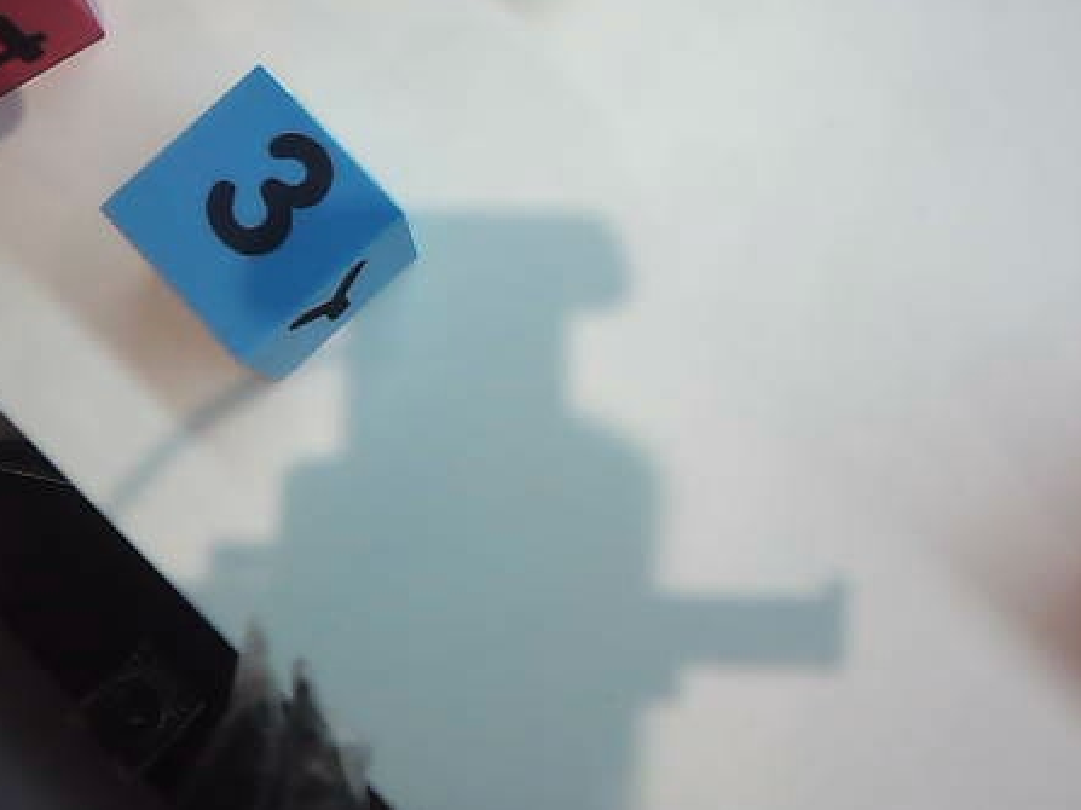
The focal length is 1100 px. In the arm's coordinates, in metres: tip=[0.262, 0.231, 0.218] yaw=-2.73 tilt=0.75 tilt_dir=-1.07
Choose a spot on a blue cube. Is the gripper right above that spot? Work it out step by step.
Blue cube: at (255, 211)
Spot straight below the gripper: (415, 570)
Error right in the image ≈ -0.034 m
Error up in the image ≈ 0.080 m
Image right, in the arm's axes = (cos(yaw), sin(yaw)) = (cos(-2.73), sin(-2.73)) = (-0.916, -0.400)
Image up, in the arm's axes = (-sin(yaw), cos(yaw)) = (0.400, -0.916)
Move = error right × image right + error up × image up = -0.034 × (-0.916, -0.400) + 0.080 × (0.400, -0.916) = (0.063, -0.060) m
Target = tip + move = (0.262, 0.231) + (0.063, -0.060) = (0.325, 0.171) m
Distance to move = √(0.063² + (-0.060)²) = 0.087 m
Lined up (within 0.02 m)? 0.087 ≥ 0.02, so no
